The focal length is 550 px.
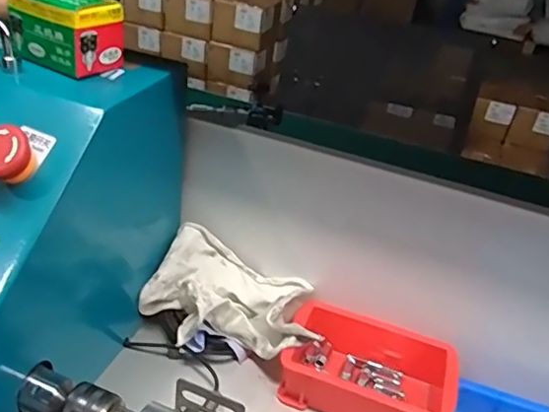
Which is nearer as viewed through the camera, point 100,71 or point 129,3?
point 100,71

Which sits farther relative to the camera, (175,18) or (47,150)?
(175,18)

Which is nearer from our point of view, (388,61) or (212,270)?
(212,270)

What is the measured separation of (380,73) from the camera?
2.266m

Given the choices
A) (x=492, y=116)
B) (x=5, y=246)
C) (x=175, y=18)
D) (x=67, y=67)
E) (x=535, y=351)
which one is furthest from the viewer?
(x=492, y=116)

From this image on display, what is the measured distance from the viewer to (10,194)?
14.46 inches

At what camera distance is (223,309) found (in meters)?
0.547

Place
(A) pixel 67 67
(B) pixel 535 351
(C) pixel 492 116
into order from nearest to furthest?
(A) pixel 67 67 → (B) pixel 535 351 → (C) pixel 492 116

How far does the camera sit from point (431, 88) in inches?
87.31

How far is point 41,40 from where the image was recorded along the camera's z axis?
1.406 ft

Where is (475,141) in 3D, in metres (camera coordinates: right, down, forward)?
(0.868, -0.277, 2.506)

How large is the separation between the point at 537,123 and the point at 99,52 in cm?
230.4

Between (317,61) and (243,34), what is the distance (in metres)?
0.343

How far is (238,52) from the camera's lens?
7.020 feet

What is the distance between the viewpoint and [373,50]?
225.7cm

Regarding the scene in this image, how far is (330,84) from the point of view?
229.0cm

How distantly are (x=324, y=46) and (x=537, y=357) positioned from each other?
6.087 ft

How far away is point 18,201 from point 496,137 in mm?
2379

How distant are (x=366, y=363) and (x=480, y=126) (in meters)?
2.135

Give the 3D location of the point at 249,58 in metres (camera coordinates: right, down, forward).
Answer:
(-0.099, -0.562, 2.148)

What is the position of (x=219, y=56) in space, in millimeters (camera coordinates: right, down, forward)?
(-222, -587, 2201)

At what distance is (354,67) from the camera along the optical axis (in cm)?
227.5

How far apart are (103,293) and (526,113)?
7.347ft
